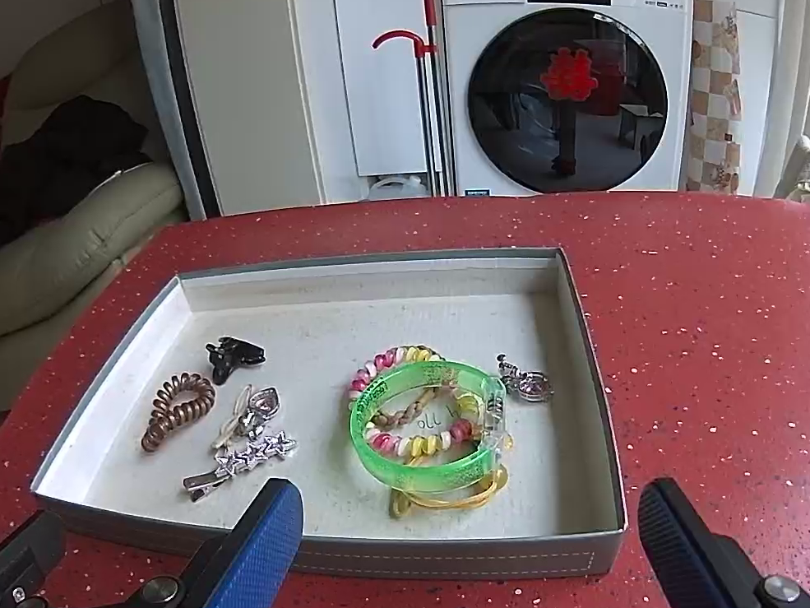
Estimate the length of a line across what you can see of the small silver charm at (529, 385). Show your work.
True size ≈ 3.1 cm
Endpoints: (498, 371), (550, 395)
Size in pixels = √((550 − 498)² + (395 − 371)²) = 57 px
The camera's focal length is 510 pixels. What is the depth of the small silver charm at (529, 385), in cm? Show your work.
Distance from the camera = focal length × true size ÷ size in pixels = 510 × 3.1 ÷ 57 = 27.7 cm
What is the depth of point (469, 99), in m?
1.117
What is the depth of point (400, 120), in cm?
119.2
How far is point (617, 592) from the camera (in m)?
0.184
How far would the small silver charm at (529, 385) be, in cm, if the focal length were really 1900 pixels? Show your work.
Distance from the camera = focal length × true size ÷ size in pixels = 1900 × 3.1 ÷ 57 = 103.3 cm
